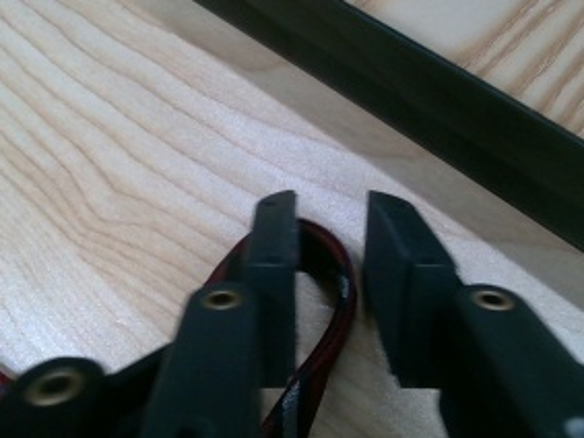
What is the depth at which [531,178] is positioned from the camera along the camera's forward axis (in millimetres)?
106

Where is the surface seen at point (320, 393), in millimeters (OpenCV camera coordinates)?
(6, 37, 94)

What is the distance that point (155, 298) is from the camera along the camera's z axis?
10.9cm

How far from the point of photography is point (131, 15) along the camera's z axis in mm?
148

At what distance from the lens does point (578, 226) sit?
0.106m

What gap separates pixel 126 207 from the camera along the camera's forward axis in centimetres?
11.9

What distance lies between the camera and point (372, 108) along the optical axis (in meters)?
0.127

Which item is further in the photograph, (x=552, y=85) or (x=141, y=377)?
(x=552, y=85)

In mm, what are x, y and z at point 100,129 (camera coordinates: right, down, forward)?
(-56, -26, 130)

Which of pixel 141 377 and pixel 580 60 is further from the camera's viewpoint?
pixel 580 60

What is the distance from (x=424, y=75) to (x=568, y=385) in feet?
0.243

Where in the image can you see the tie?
(343, 286)

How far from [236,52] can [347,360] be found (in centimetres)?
9.8

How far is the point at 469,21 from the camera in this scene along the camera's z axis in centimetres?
13.2

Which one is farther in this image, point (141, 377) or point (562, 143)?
point (562, 143)

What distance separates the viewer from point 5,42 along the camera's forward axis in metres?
0.145

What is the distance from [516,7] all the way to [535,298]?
0.288 ft

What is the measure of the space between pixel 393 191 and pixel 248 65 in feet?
0.197
